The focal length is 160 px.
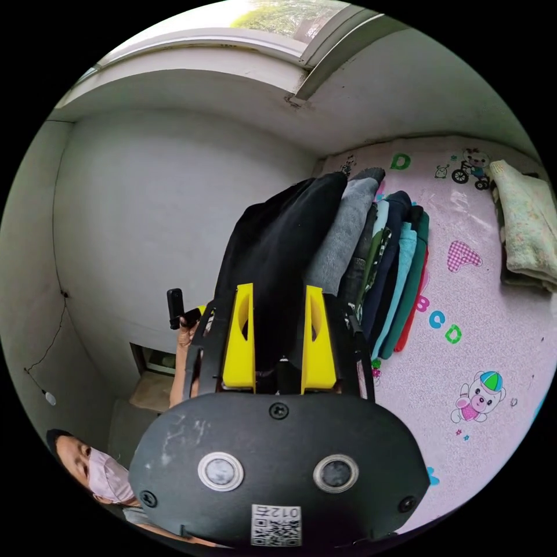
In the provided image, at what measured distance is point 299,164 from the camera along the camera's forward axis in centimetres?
102.6

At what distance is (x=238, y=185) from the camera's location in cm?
102.9

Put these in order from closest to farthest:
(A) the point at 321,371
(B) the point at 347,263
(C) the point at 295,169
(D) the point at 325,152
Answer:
(A) the point at 321,371, (B) the point at 347,263, (D) the point at 325,152, (C) the point at 295,169

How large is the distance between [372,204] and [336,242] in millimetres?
135

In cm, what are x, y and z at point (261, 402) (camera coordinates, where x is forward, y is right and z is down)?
(4.5, -0.6, 4.0)

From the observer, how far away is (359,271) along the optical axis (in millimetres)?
238

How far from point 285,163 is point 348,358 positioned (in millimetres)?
1303

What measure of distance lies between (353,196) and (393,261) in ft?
0.497

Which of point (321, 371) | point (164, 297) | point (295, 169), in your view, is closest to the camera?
point (321, 371)

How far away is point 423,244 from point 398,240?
0.412 ft

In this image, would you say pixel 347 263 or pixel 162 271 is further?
pixel 162 271

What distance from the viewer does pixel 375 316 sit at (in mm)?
271

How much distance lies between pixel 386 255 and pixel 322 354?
27.5 centimetres

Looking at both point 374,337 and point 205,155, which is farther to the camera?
point 205,155

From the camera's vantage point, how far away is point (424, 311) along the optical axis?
323mm

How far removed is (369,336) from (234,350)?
28.9cm

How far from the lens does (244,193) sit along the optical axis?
106.9cm

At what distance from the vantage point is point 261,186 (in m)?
1.069

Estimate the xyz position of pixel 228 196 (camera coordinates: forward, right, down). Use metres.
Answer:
(1.052, -0.367, -0.625)

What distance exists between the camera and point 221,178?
38.13 inches

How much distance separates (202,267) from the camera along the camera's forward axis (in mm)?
1268

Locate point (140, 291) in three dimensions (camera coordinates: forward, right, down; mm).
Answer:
(1225, -1343, 86)
